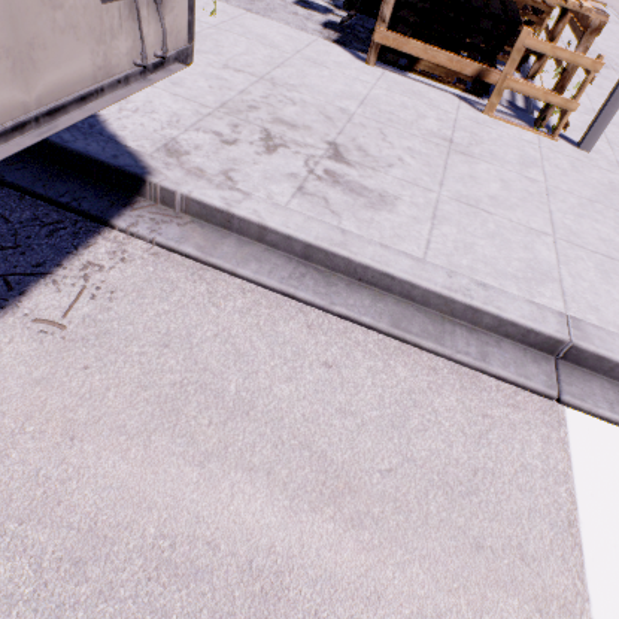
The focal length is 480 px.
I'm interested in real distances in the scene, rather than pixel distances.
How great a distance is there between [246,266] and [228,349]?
78 centimetres

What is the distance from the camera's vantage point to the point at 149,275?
11.5ft

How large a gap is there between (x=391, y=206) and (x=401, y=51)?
4.26m

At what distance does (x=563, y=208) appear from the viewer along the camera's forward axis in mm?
5248

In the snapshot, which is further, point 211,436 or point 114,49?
point 211,436

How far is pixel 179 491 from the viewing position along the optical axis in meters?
2.51

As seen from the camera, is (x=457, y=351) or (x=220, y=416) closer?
(x=220, y=416)

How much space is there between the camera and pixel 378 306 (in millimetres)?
3700

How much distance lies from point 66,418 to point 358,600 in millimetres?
1761

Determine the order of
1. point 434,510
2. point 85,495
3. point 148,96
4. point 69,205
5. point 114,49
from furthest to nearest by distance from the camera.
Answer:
1. point 148,96
2. point 69,205
3. point 434,510
4. point 85,495
5. point 114,49

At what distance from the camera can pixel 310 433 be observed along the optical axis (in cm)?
289

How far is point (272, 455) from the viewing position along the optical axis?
9.00 feet

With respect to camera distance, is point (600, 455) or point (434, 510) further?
point (600, 455)

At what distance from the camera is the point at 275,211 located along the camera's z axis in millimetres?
3907

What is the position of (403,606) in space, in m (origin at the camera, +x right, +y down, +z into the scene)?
(0.46, 1.43, 2.35)

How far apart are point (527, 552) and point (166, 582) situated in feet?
6.25

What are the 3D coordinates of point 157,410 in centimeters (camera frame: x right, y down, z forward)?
(-86, 57, 279)

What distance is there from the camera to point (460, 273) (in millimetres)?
3868

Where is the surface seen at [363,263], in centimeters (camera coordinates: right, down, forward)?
(43, -37, 372)

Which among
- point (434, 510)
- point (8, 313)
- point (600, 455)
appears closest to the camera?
point (434, 510)

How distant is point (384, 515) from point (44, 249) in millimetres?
2876

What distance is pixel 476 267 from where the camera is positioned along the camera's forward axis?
13.2ft

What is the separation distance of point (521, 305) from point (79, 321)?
3.22m
